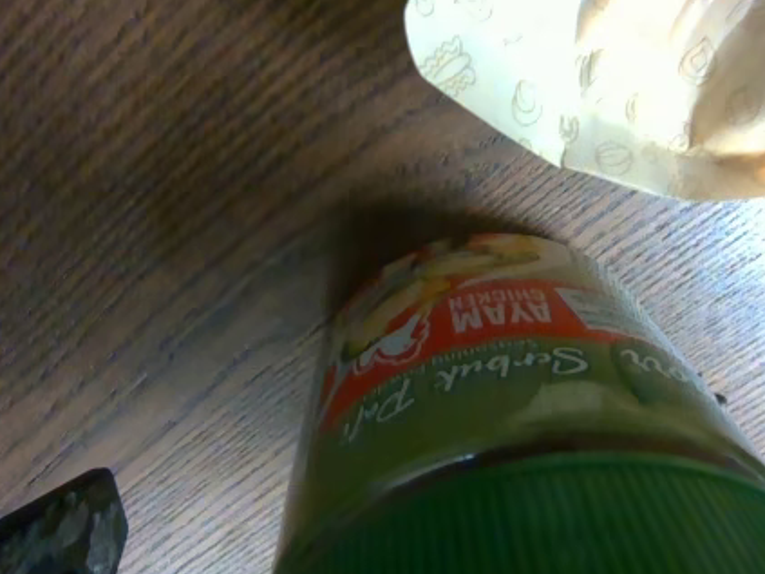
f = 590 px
**How far are the fingers' ends from the green-lidded jar?
Options: 1.0 in | 1.6 in | 2.5 in**
1.6 in

